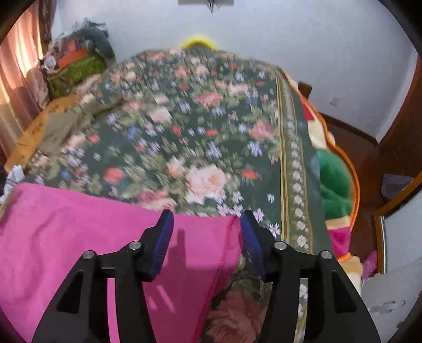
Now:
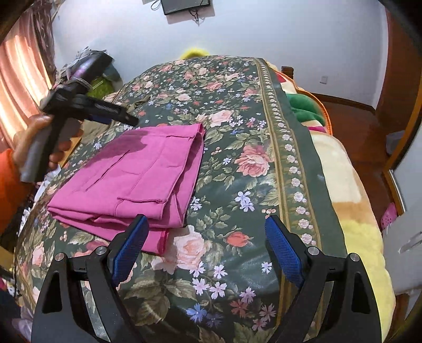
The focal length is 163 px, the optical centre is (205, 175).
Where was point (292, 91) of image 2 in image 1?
[321, 142]
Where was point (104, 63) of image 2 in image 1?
moved
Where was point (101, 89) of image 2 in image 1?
[91, 66]
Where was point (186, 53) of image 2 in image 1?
[189, 41]
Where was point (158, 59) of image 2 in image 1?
[158, 41]
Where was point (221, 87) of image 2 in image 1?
[220, 105]
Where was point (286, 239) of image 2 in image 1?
on the gripper
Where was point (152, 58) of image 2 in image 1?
[151, 39]
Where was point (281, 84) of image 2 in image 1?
[309, 124]
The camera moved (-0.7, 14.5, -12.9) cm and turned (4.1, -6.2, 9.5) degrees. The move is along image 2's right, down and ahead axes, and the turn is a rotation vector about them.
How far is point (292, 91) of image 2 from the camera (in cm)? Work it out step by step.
Same point in image 1: (321, 142)
Lens distortion: too large to triangulate
Depth by eye ~ 34.9 cm
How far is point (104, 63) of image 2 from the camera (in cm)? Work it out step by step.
Same point in image 1: it moved, so can't triangulate
Depth by eye ~ 16.3 cm
